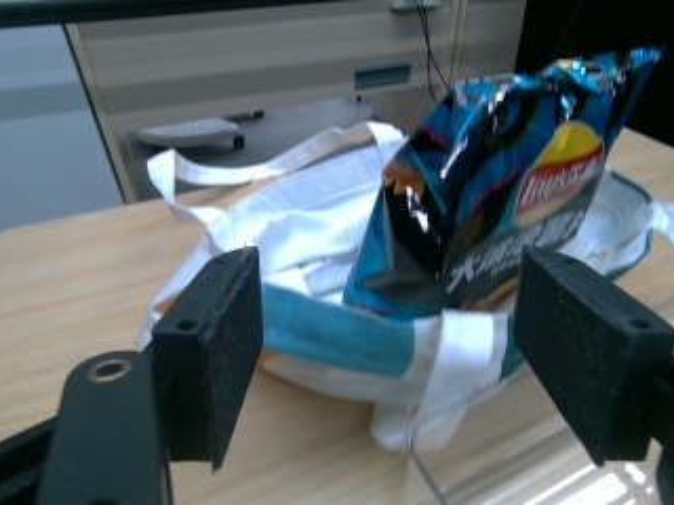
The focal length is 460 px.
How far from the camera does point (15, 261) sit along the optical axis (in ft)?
1.37

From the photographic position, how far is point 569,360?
0.269 feet

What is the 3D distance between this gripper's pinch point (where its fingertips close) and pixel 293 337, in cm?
11.7

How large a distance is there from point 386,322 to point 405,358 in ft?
0.07

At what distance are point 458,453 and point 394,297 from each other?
0.329ft

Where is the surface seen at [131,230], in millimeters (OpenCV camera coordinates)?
(-204, -22, 456)

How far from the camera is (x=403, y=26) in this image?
1473 millimetres

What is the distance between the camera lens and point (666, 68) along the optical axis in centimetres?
127.2

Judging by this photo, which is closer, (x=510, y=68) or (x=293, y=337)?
(x=293, y=337)

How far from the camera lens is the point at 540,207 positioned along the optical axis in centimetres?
23.1

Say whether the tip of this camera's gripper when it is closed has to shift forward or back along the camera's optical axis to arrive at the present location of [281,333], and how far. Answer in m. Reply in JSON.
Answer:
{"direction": "forward", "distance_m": 0.109}

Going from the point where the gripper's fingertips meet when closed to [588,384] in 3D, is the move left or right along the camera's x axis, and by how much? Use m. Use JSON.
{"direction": "right", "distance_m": 0.032}

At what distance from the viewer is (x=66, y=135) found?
1.26 meters

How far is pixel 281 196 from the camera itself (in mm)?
379

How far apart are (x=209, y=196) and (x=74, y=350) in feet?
0.73

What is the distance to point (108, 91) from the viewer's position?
1264 millimetres

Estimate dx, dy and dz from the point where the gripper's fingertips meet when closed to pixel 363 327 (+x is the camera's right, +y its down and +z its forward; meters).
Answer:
(0.001, 0.027, 0.096)

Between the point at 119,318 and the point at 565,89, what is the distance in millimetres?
338

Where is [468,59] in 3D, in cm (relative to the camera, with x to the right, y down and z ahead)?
(47.5, -69.4, 163.5)

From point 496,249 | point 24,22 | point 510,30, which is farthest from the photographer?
point 510,30

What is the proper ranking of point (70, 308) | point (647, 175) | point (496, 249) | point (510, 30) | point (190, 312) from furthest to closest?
point (510, 30) → point (647, 175) → point (70, 308) → point (496, 249) → point (190, 312)

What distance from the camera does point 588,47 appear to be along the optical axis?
1.38 meters

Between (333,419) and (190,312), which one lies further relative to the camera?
(333,419)

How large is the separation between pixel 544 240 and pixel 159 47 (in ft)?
4.22

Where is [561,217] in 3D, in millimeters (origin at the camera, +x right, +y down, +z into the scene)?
(125, -19, 252)

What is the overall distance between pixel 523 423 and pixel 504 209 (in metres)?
0.15

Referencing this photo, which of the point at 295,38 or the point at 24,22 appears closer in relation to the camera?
the point at 24,22
